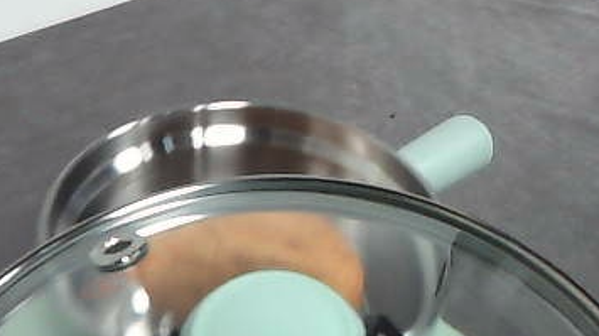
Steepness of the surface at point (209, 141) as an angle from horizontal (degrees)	66
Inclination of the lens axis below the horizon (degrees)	38
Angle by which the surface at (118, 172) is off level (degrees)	60
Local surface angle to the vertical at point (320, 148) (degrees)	34
